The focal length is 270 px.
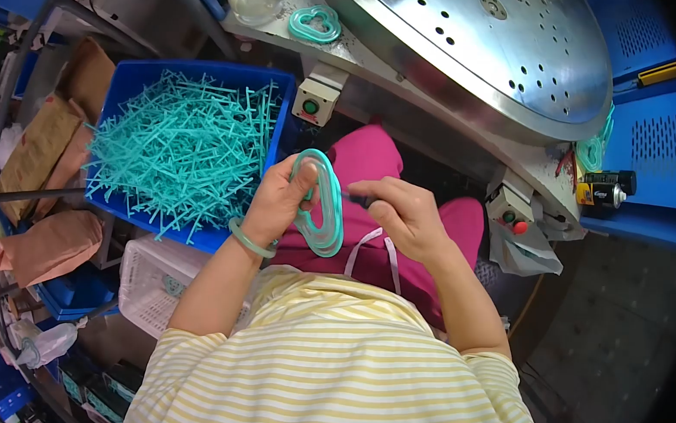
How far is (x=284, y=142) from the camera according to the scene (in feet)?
2.974

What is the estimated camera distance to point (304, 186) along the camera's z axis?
11.67 inches

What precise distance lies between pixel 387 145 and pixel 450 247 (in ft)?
1.029

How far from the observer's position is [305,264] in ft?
1.372

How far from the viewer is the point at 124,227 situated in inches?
55.12

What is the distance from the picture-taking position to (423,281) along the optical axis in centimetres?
45.1

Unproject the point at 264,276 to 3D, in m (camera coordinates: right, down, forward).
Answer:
(-0.123, 0.112, 0.430)

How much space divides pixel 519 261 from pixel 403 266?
637 mm

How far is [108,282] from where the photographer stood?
3.705ft

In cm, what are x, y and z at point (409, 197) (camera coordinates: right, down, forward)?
(8.0, -1.5, 29.0)

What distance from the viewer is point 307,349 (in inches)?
9.54

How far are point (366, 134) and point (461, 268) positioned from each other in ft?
1.168

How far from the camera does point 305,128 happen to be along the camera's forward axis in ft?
3.272

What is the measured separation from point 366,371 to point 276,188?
0.228m

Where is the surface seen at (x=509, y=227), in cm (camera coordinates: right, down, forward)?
(45.0, 4.3, 58.2)

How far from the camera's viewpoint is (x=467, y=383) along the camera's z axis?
0.655 ft

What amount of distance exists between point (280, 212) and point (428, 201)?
17.6cm

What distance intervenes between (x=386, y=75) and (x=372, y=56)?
5.0cm
